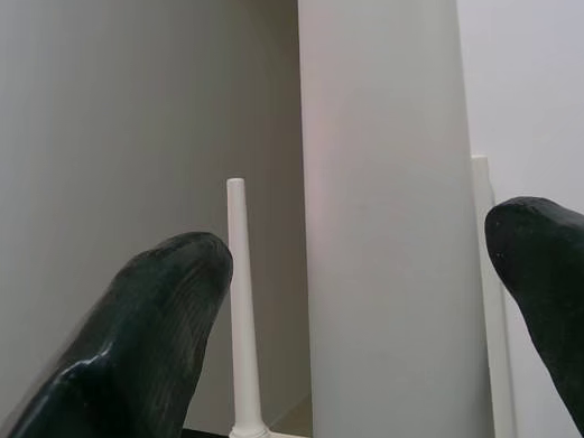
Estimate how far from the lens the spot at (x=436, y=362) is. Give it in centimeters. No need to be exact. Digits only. 9
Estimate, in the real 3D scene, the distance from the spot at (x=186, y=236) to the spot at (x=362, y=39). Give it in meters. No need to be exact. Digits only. 0.06
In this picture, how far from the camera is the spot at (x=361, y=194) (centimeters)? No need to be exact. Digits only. 9
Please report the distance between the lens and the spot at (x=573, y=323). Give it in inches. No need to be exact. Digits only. 3
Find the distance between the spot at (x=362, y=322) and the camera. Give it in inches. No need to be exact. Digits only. 4
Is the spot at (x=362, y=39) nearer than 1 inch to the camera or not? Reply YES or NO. NO
